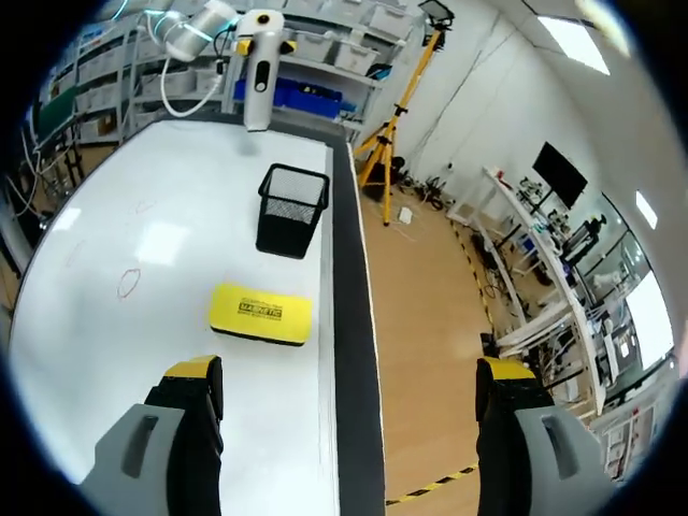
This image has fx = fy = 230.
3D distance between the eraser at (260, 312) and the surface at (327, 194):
0.152 metres.
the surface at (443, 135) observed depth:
2.121 metres.
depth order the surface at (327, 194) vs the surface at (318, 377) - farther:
The surface at (327, 194).
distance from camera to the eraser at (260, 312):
0.216 metres.
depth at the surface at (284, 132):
0.550 metres.
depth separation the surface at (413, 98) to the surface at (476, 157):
0.501 metres.
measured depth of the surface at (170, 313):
0.193 metres.
